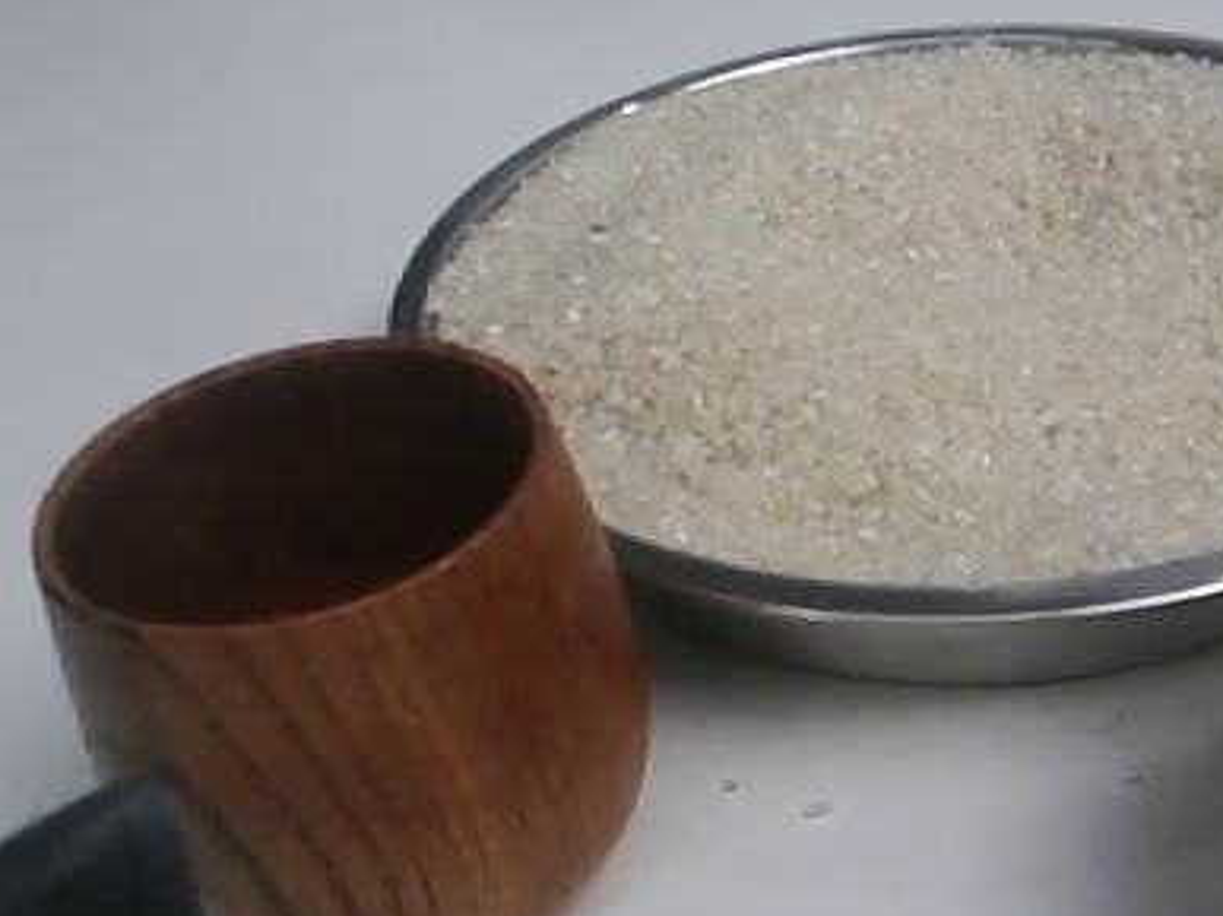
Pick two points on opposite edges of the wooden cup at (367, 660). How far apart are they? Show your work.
True size ≈ 7.0 cm
Endpoints: (93, 752), (619, 577)
Size in the image = √((619 − 93)² + (752 − 577)²) = 554 px
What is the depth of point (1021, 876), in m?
0.239
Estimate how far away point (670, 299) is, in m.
0.302
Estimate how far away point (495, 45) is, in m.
0.526
